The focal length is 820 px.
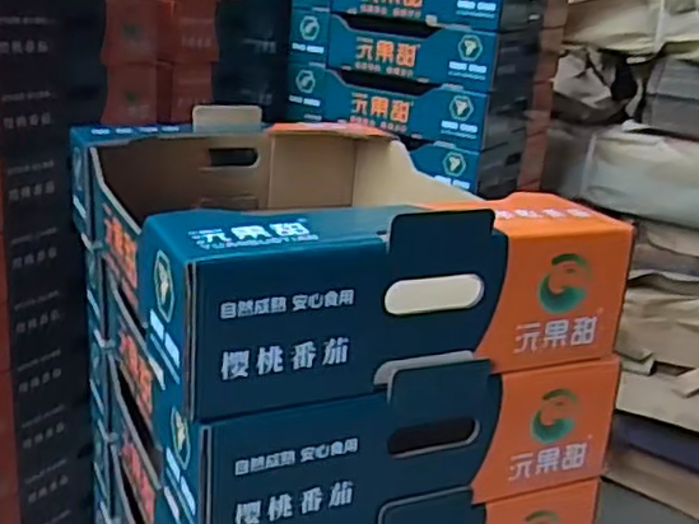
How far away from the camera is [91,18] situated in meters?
1.04

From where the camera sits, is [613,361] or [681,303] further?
[681,303]

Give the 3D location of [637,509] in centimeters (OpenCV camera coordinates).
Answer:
(54.4, 46.9, 156.3)

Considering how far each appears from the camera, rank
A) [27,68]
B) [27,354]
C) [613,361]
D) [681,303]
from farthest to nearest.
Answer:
[681,303] → [27,354] → [27,68] → [613,361]

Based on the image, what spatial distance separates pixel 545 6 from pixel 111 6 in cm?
65.6

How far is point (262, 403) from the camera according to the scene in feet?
1.43

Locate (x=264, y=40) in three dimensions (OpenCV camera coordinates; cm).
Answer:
(-14.0, -36.6, 134.4)

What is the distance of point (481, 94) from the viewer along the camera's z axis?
120.1 cm

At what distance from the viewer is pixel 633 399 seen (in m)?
1.55

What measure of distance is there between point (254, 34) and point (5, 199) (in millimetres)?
509

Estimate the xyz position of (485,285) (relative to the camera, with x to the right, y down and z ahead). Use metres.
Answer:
(0.079, 0.014, 0.479)

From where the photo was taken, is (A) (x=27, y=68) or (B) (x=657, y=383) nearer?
(A) (x=27, y=68)

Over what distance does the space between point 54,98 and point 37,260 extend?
213 millimetres

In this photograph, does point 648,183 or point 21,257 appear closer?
point 21,257

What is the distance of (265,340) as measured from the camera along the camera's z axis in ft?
1.40

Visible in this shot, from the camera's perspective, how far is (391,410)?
18.81 inches

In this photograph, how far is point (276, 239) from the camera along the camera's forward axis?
1.420 feet

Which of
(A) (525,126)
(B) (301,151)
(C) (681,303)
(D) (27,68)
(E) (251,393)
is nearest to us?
(E) (251,393)

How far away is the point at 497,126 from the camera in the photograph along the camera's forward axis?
4.175 feet

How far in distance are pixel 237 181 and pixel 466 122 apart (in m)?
0.54

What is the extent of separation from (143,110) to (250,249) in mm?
810

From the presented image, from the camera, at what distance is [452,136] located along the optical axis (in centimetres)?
125.2

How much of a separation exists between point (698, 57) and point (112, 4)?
95.9 centimetres
